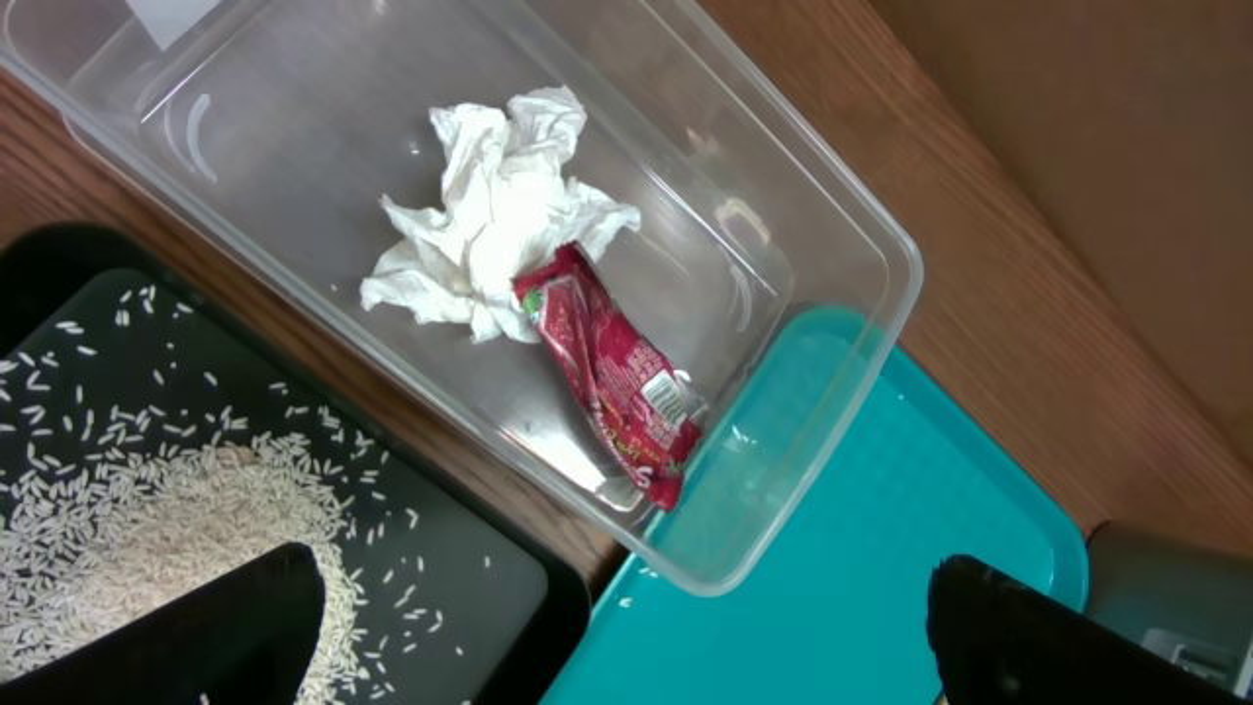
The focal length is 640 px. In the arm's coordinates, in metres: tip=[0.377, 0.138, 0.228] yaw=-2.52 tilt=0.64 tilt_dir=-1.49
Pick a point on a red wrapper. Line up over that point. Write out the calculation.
Red wrapper: pixel (619, 373)
Spot straight below the gripper: (454, 458)
Offset right in the picture ≈ 0.073 m
Offset up in the picture ≈ 0.044 m
Picture right, in the arm's axes = (cos(yaw), sin(yaw)) = (cos(-2.52), sin(-2.52)) = (-0.813, -0.582)
Picture up, in the arm's axes = (-sin(yaw), cos(yaw)) = (0.582, -0.813)
Move = offset right × picture right + offset up × picture up = 0.073 × (-0.813, -0.582) + 0.044 × (0.582, -0.813) = (-0.034, -0.078) m
New position = tip + move = (0.377, 0.138) + (-0.034, -0.078) = (0.343, 0.060) m
Length of the move = √((-0.034)² + (-0.078)²) = 0.085 m
Lined up already (within 0.02 m)? 0.085 ≥ 0.02, so no
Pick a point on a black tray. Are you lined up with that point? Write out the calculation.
Black tray: pixel (515, 606)
Spot straight below the gripper: (454, 458)
Offset right in the picture ≈ 0.032 m
Offset up in the picture ≈ -0.074 m
Picture right, in the arm's axes = (cos(yaw), sin(yaw)) = (cos(-2.52), sin(-2.52)) = (-0.813, -0.582)
Picture up, in the arm's axes = (-sin(yaw), cos(yaw)) = (0.582, -0.813)
Move = offset right × picture right + offset up × picture up = 0.032 × (-0.813, -0.582) + (-0.074) × (0.582, -0.813) = (-0.069, 0.042) m
New position = tip + move = (0.377, 0.138) + (-0.069, 0.042) = (0.308, 0.180) m
Length of the move = √((-0.069)² + 0.042²) = 0.081 m
Lined up (within 0.02 m)? 0.081 ≥ 0.02, so no
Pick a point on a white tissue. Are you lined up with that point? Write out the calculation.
White tissue: pixel (515, 212)
Spot straight below the gripper: (454, 458)
Offset right in the picture ≈ 0.016 m
Offset up in the picture ≈ 0.110 m
Picture right, in the arm's axes = (cos(yaw), sin(yaw)) = (cos(-2.52), sin(-2.52)) = (-0.813, -0.582)
Picture up, in the arm's axes = (-sin(yaw), cos(yaw)) = (0.582, -0.813)
Move = offset right × picture right + offset up × picture up = 0.016 × (-0.813, -0.582) + 0.110 × (0.582, -0.813) = (0.051, -0.099) m
New position = tip + move = (0.377, 0.138) + (0.051, -0.099) = (0.428, 0.039) m
Length of the move = √(0.051² + (-0.099)²) = 0.111 m
Lined up (within 0.02 m)? 0.111 ≥ 0.02, so no
